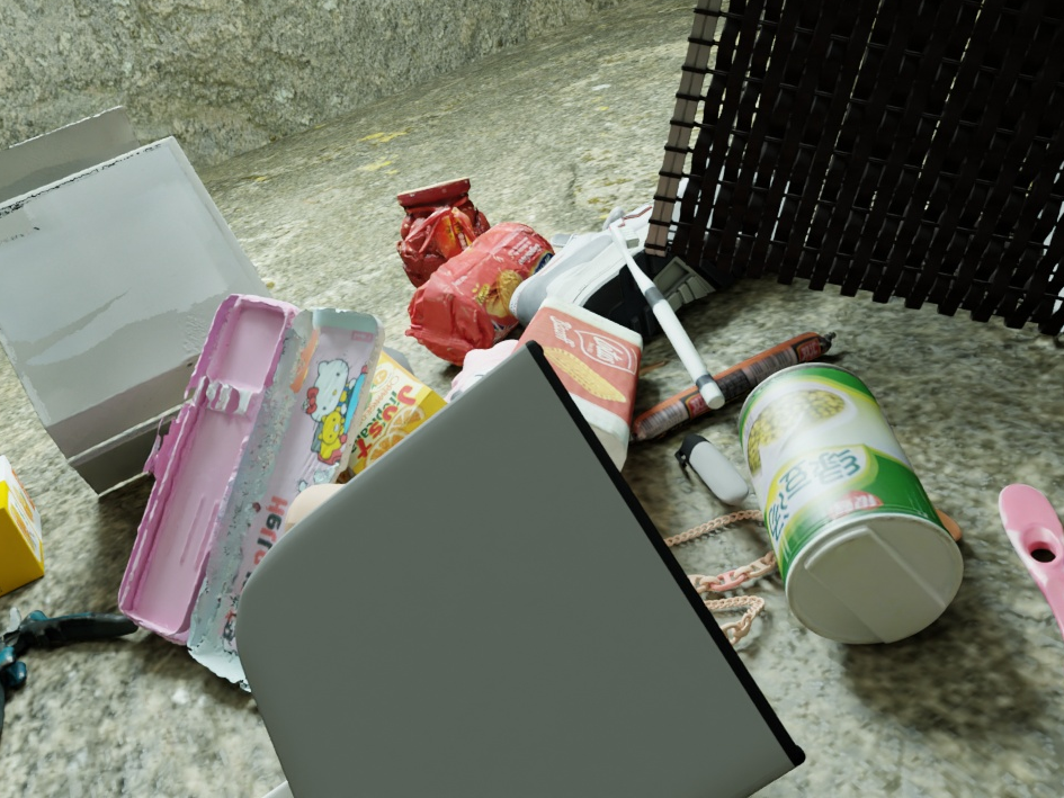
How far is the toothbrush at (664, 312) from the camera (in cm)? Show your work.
Edges: (609, 220), (719, 408)
Actual size parallel to the image plane ≈ 14.2 cm
Size in the image = √((719 - 609)² + (408 - 220)²) = 218 px
Focal length ≈ 1030 px
Depth = focal length × actual size / size in the image = 1030 × 14.2 / 218 = 67.1 cm
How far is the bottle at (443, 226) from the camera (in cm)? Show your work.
Edges: (399, 255), (484, 215)
Actual size parallel to the image plane ≈ 8.8 cm
Size in the image = √((484 - 399)² + (255 - 215)²) = 94 px
Depth = focal length × actual size / size in the image = 1030 × 8.8 / 94 = 96.4 cm
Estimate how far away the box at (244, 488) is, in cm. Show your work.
Edges: (354, 310), (199, 663)
Actual size parallel to the image plane ≈ 21.3 cm
Size in the image = √((354 - 199)² + (663 - 310)²) = 386 px
Depth = focal length × actual size / size in the image = 1030 × 21.3 / 386 = 56.8 cm
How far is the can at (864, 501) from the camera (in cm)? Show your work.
Edges: (772, 374), (905, 638)
Actual size parallel to the image plane ≈ 12.9 cm
Size in the image = √((905 - 772)² + (638 - 374)²) = 296 px
Depth = focal length × actual size / size in the image = 1030 × 12.9 / 296 = 44.9 cm
